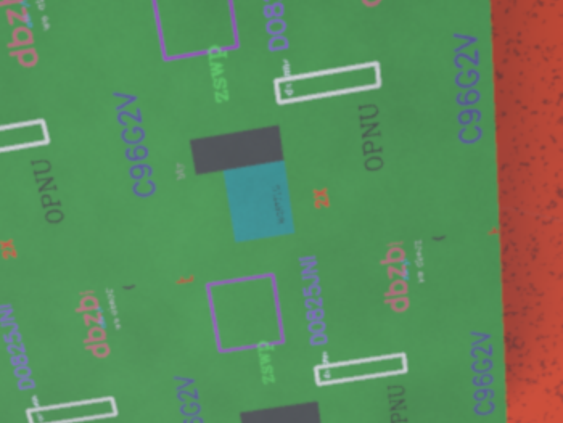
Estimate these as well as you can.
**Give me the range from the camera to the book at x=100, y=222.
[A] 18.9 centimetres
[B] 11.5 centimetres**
[A]

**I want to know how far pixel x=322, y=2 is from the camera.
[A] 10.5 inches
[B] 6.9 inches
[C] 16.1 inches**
[B]

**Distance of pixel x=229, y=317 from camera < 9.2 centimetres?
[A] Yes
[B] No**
[B]

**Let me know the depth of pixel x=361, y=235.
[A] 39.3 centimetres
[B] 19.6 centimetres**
[B]

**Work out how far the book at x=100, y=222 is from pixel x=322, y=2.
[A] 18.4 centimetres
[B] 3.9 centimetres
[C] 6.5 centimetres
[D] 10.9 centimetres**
[C]

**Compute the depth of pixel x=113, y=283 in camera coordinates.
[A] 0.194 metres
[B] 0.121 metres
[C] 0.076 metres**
[A]

